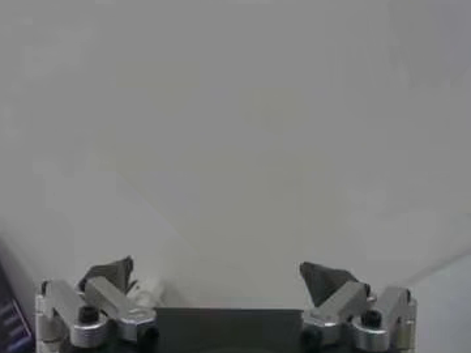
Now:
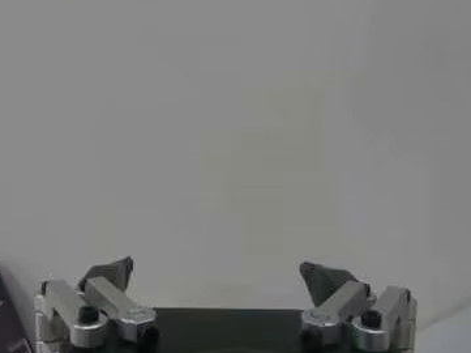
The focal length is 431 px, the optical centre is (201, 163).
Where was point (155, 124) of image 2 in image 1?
[142, 85]
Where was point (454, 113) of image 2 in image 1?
[442, 72]
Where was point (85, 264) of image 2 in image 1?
[73, 227]
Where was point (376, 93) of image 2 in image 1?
[365, 52]
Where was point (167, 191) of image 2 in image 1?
[155, 153]
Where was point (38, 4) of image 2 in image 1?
out of view
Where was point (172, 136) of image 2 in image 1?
[160, 97]
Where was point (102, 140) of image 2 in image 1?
[88, 102]
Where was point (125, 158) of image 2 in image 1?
[112, 120]
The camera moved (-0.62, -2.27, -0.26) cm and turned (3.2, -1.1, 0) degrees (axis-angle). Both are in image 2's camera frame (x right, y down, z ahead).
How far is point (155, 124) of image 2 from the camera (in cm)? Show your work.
In image 1: (142, 85)
Lens distortion: small
Without the rotation = (142, 85) rotated by (-3.2, 1.1, 0) degrees = (151, 110)
Parallax in y = 110 − 124 = -14 px
Pixels from centre = 110 − 163 = -53 px
Depth = (focal length × move down − pixels from centre × move ahead) / parallax = (431 × (-2.27) − (-53) × (-0.26)) / (-14) = (-978.37 − 13.78) / (-14) = -992.15 / (-14) = 70.9 cm
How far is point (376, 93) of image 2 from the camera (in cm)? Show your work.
In image 1: (365, 52)
Lens distortion: small
Without the rotation = (365, 52) rotated by (-3.2, 1.1, 0) degrees = (372, 77)
Parallax in y = 77 − 93 = -16 px
Pixels from centre = 77 − 163 = -86 px
Depth = (focal length × move down − pixels from centre × move ahead) / parallax = (431 × (-2.27) − (-86) × (-0.26)) / (-16) = (-978.37 − 22.36) / (-16) = -1000.73 / (-16) = 62.5 cm
